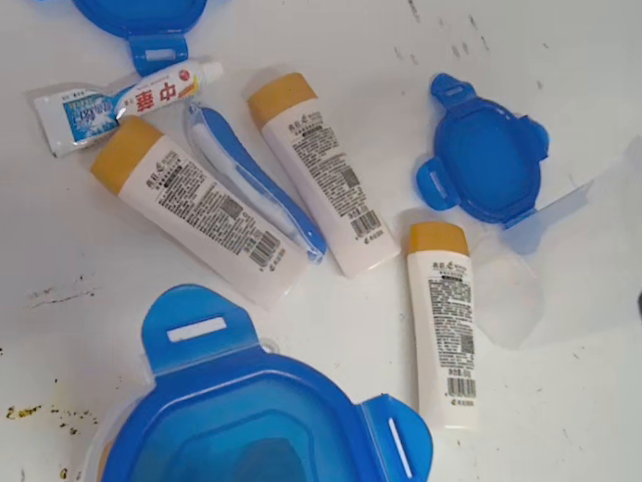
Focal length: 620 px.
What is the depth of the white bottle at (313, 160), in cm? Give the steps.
Actual span ≈ 11.9 cm
Edges: (270, 82), (372, 267)
Span in the image = √((372 − 270)² + (267 − 82)²) = 211 px
Distance = focal length × actual span / span in the image = 620 × 11.9 / 211 = 35.0 cm
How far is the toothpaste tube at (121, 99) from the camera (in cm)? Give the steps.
Actual span ≈ 10.8 cm
Edges: (43, 126), (220, 67)
Span in the image = √((220 − 43)² + (126 − 67)²) = 187 px
Distance = focal length × actual span / span in the image = 620 × 10.8 / 187 = 35.8 cm
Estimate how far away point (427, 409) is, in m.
0.360
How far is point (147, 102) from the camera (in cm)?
34.5
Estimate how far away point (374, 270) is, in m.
0.387
